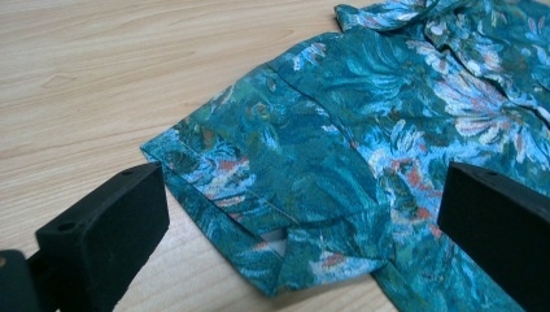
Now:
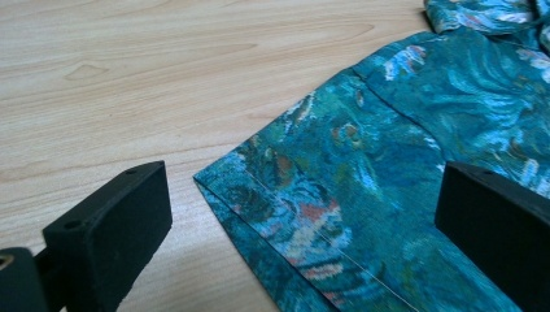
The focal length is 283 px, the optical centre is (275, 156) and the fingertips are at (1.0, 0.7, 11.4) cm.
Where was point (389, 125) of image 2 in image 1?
[293, 102]
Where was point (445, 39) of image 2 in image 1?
[341, 36]
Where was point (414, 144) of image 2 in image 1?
[308, 114]
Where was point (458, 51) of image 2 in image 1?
[354, 45]
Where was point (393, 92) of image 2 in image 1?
[299, 79]
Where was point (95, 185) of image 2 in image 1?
[67, 158]
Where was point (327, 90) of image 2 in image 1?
[245, 80]
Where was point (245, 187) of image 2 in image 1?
[178, 151]
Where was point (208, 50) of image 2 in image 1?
[155, 58]
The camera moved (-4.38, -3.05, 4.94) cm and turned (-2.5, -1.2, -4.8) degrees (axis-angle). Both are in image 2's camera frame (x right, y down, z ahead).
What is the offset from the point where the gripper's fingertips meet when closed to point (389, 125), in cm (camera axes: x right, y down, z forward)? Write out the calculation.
Same point in image 1: (293, 102)
Lens distortion: small
Without the rotation = (293, 102) rotated by (2.5, 1.2, 4.8) degrees = (304, 91)
Disparity in x = 304 - 389 = -85 px
Pixels from centre = 304 - 275 = 29 px
Depth = (focal length × move right - pixels from centre × move ahead) / disparity = (283 × (-4.38) - 29 × 4.94) / (-85) = (-1239.54 - 143.26) / (-85) = -1382.8 / (-85) = 16.3 cm
Right of the camera = (x - centre x) × depth / focal length = (389 - 275) × 16.3 / 283 = 6.6 cm
Down from the camera = (y - centre y) × depth / focal length = (125 - 156) × 16.3 / 283 = -1.8 cm
From the fingertips = (right, down, depth) - fingertips = (6.6, -1.8, 16.3) - (1.0, 0.7, 11.4) = (5.6, -2.5, 4.9) cm
Between the fingers? no
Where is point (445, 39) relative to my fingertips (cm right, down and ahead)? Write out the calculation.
Same point in image 1: (341, 36)
Lens distortion: small
Without the rotation = (341, 36) rotated by (2.5, 1.2, 4.8) degrees = (359, 27)
Disparity in x = 359 - 445 = -86 px
Pixels from centre = 359 - 275 = 84 px
Depth = (focal length × move right - pixels from centre × move ahead) / disparity = (283 × (-4.38) - 84 × 4.94) / (-86) = (-1239.54 - 414.96) / (-86) = -1654.5 / (-86) = 19.2 cm
Right of the camera ≈ 11.7 cm
Down from the camera ≈ -8.1 cm
From the fingertips = (right, down, depth) - fingertips = (11.7, -8.1, 19.2) - (1.0, 0.7, 11.4) = (10.7, -8.8, 7.8) cm
Between the fingers? no
